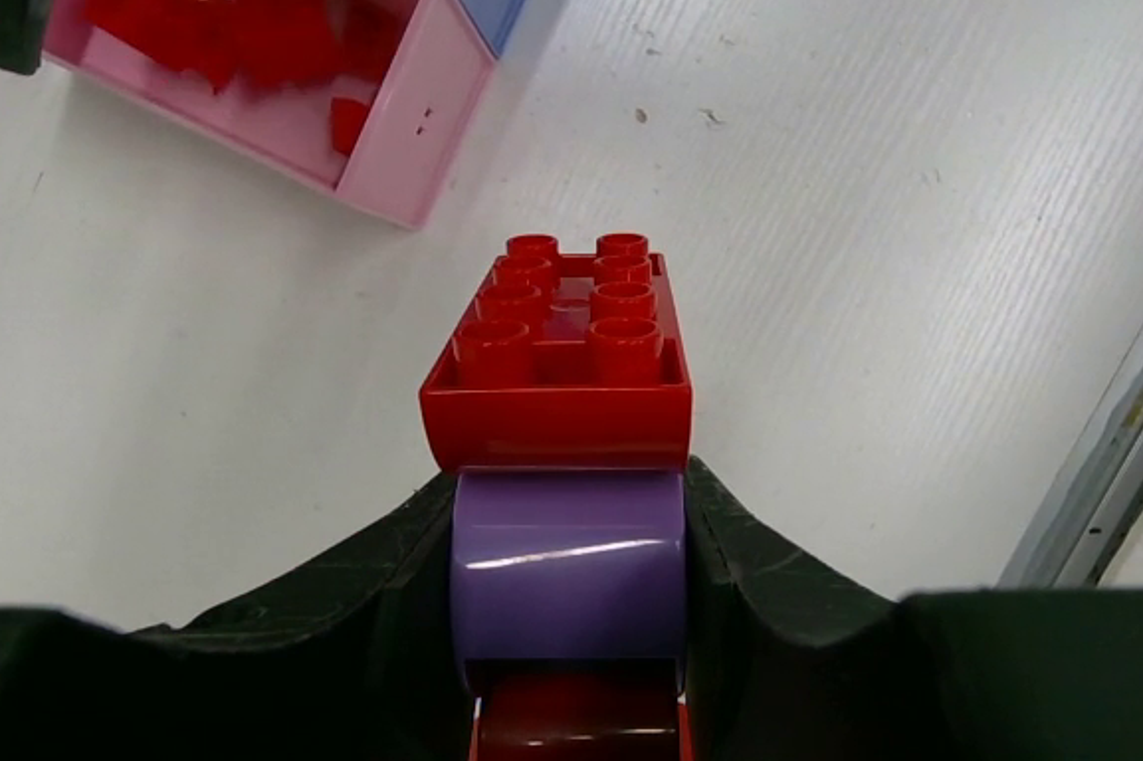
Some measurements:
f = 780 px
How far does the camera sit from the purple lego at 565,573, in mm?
I'd estimate 101 mm.
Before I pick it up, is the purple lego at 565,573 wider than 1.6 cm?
yes
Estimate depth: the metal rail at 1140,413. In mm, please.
Roughly 296 mm.
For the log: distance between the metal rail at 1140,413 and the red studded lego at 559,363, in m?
Best guess: 0.282 m.
